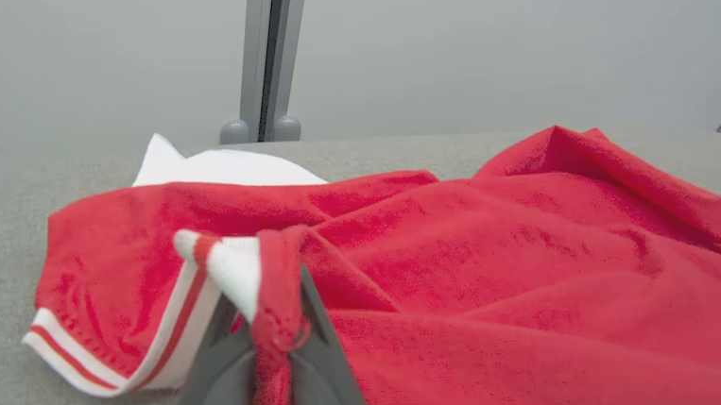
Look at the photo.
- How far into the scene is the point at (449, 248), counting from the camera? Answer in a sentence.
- Its depth is about 20.6cm.
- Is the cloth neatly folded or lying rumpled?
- Lying rumpled
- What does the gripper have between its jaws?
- A striped edge of fabric
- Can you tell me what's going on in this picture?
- A dark gripper pinches the white-striped edge of a red garment lying crumpled on a grey surface, with a pale grey panel behind it.
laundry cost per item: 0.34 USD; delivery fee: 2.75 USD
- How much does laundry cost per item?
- 0.34 USD
